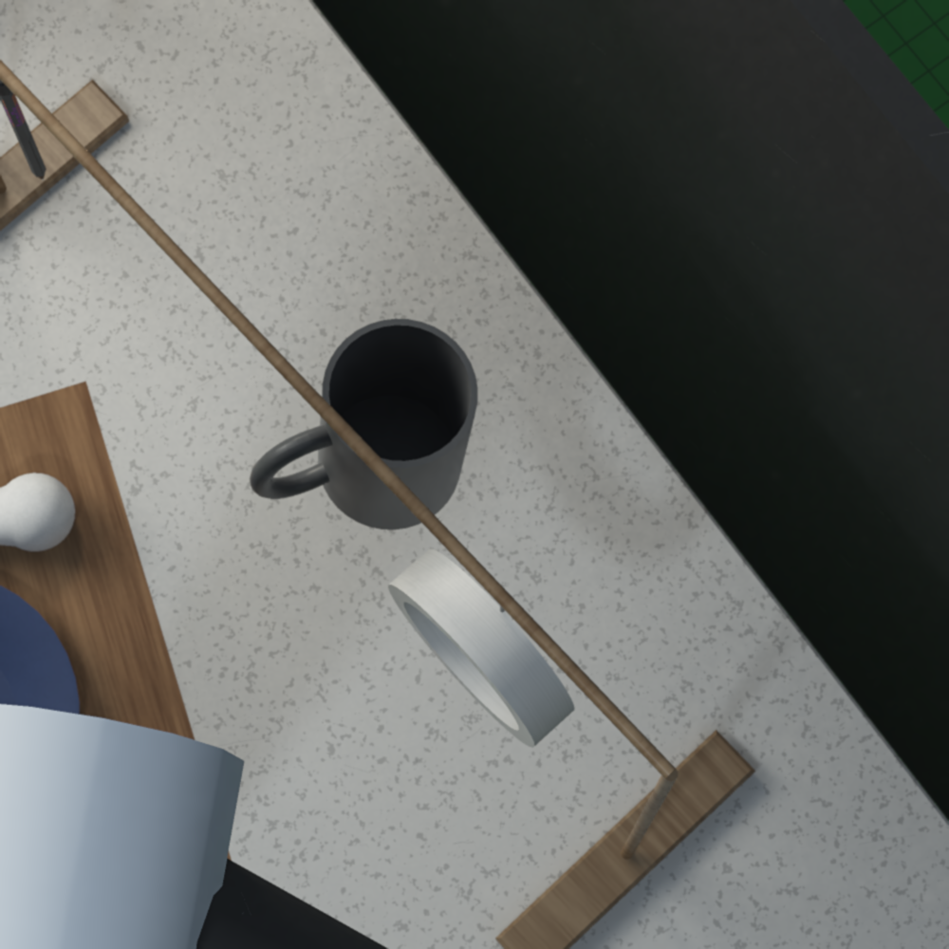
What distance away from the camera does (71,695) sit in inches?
57.27

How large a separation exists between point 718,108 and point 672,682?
0.315 metres

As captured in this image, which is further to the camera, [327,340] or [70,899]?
[327,340]

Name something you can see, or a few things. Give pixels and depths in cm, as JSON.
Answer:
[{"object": "pencil", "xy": [22, 131], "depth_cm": 128.7}]

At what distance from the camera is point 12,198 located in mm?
1528

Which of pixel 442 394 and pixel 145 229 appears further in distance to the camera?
pixel 442 394

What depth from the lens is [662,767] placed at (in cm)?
113.7

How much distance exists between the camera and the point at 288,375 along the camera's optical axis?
1.177 m

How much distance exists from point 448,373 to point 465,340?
28.6cm

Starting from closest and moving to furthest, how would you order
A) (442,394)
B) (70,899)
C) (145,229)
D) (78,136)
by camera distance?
(70,899) < (145,229) < (442,394) < (78,136)

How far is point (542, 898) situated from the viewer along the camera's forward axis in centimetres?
143.8

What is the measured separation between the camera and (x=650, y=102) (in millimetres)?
1616

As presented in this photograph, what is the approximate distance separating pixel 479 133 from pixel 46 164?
0.563m

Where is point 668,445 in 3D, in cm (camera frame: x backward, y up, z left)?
(-213.3, 2.2, -15.0)

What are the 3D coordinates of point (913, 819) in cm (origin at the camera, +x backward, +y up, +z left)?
(-146.0, -18.2, -23.2)

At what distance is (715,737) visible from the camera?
1.458 meters

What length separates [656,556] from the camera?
1.493m

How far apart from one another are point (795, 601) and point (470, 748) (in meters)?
0.667
